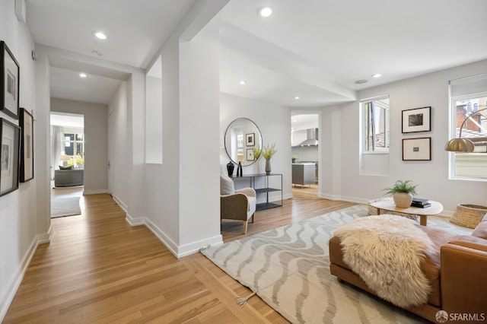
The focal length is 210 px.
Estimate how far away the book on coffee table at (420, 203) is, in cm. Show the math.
Edges: (411, 202), (431, 204)
Real size ≈ 26.6 cm
Size in pixels = √((431 - 411)² + (204 - 202)²) = 20 px
Depth = focal length × real size / size in pixels = 210 × 26.6 / 20 = 279.3 cm
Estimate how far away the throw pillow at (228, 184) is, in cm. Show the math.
Edges: (223, 174), (223, 195)
Real size ≈ 30.7 cm
Size in pixels = 195 - 174 = 21 px
Depth = focal length × real size / size in pixels = 210 × 30.7 / 21 = 307.0 cm
